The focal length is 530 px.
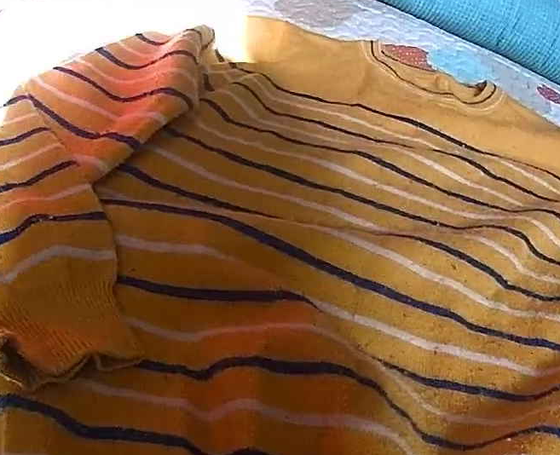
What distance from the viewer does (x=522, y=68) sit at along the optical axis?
0.58 metres

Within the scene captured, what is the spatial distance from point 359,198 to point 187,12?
0.28 meters

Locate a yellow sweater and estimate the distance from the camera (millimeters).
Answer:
(360, 330), 232 millimeters

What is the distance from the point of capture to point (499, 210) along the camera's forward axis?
1.111ft

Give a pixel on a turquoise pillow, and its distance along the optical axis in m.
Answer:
[488, 6], 0.592 m

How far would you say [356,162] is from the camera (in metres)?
0.33

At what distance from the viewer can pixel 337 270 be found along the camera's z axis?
9.77 inches

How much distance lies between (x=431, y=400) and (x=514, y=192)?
20.9 centimetres

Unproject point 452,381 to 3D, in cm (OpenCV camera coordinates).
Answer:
(8.0, 7.0, 22.6)

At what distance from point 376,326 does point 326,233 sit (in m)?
0.05

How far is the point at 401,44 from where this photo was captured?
0.52m

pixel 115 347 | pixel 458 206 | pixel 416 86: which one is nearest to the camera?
pixel 115 347

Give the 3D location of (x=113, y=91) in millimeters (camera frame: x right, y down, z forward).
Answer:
(-107, -90, 320)

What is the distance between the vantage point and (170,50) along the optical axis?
0.34 meters

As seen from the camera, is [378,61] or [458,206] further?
[378,61]

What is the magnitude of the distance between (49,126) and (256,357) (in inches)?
7.31

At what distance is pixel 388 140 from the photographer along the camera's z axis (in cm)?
36.3

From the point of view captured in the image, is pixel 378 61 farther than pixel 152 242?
Yes

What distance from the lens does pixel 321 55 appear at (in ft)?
1.47
